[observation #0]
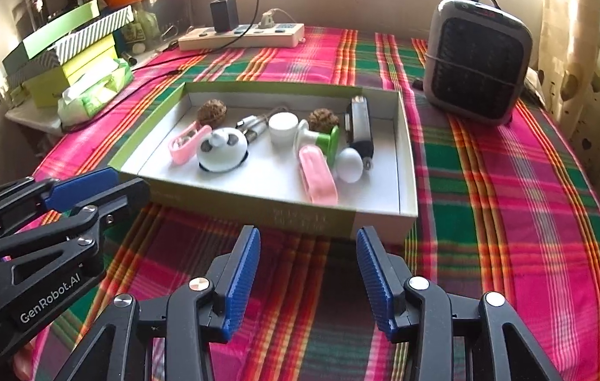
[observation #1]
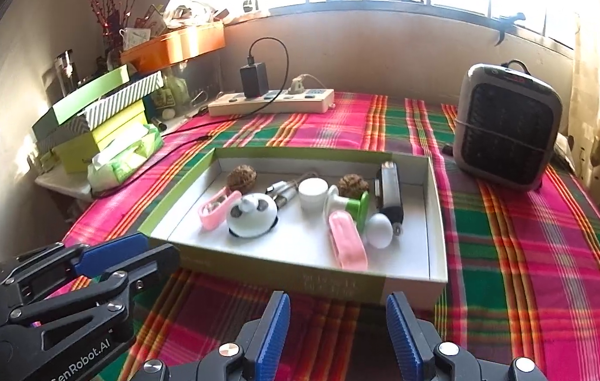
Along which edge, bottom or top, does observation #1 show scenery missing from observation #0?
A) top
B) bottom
A
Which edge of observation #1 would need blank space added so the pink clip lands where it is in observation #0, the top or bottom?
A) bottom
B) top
A
